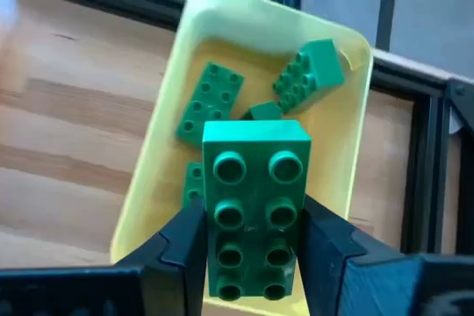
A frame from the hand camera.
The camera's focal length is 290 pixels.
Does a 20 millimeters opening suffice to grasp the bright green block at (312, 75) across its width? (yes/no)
no

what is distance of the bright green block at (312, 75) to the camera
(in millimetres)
185 millimeters

